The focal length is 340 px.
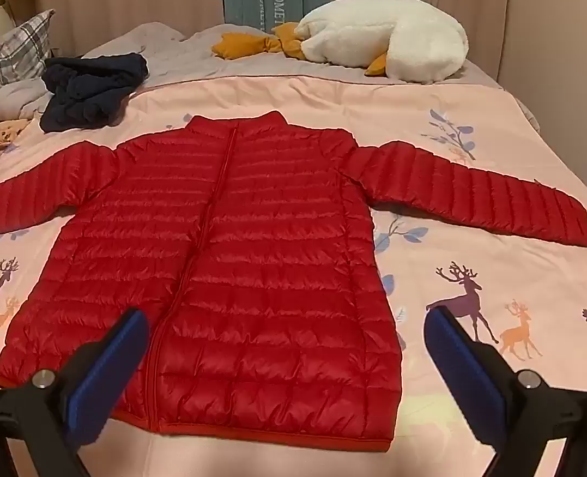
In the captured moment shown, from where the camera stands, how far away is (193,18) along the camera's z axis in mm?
1217

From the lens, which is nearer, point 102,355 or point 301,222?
point 102,355

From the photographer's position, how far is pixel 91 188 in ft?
1.511

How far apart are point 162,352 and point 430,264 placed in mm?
304

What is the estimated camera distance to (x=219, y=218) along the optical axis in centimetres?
40.7

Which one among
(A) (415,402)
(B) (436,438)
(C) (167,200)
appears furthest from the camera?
(C) (167,200)

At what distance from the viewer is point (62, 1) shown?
1.029 meters

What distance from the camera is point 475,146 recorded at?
1.970 ft

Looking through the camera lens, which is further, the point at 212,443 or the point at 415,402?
the point at 415,402

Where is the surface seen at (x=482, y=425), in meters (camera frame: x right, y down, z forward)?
(0.048, 0.049, 0.067)

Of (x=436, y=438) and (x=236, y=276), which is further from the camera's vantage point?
(x=236, y=276)

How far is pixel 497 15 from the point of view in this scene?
107.3 centimetres

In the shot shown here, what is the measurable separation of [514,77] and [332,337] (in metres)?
1.560

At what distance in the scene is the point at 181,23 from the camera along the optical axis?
48.66 inches

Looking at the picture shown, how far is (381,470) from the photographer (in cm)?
20.9

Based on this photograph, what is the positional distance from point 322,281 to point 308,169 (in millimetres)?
208

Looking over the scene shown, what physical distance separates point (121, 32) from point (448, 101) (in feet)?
4.745

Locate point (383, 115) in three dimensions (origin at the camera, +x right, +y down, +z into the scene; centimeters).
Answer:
(20.4, -27.1, 69.4)

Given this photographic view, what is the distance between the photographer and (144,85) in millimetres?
764

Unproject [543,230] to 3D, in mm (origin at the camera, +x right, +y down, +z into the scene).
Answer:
(365, -4, 390)

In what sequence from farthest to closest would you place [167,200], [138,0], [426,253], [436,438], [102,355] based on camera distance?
1. [138,0]
2. [167,200]
3. [426,253]
4. [436,438]
5. [102,355]

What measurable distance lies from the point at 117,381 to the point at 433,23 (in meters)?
0.956

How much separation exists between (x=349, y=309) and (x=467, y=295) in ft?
0.476
